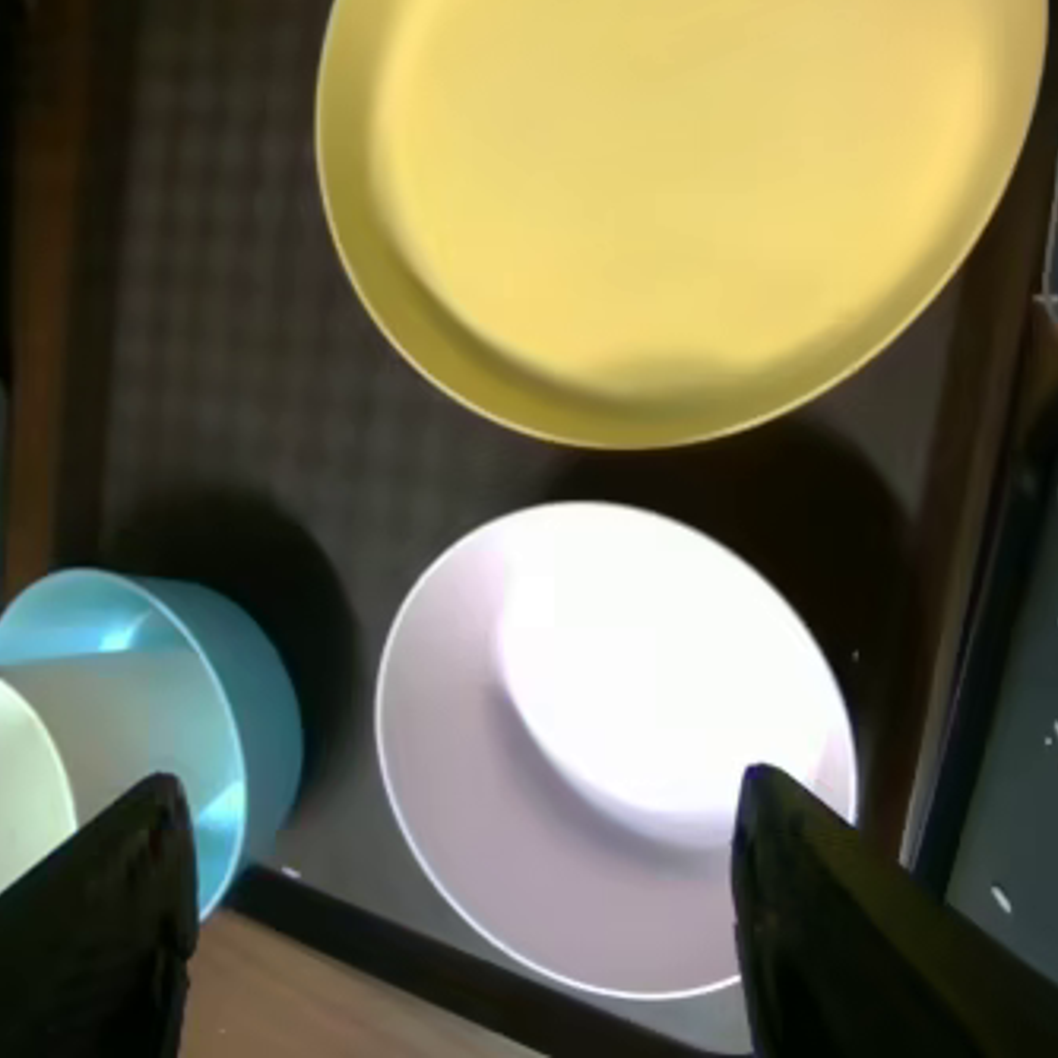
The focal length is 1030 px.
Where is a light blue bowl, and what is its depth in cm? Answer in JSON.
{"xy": [90, 612], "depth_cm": 33.6}
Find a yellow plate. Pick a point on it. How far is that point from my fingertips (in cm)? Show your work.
Where the fingertips would meet: at (441, 861), depth ≈ 9.5 cm
Yellow plate: at (676, 118), depth ≈ 26.8 cm
Forward = object depth - fingertip depth = 26.8 - 9.5 = 17.3 cm
Right of the fingertips ≈ 6.1 cm
Down from the fingertips ≈ -13.0 cm
Straight-line distance = sqrt(forward^2 + right^2 + down^2) = sqrt(17.3^2 + 6.1^2 + (-13.0)^2) = 22.5 cm
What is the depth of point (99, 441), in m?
0.379
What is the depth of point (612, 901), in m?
0.273
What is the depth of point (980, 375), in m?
0.239
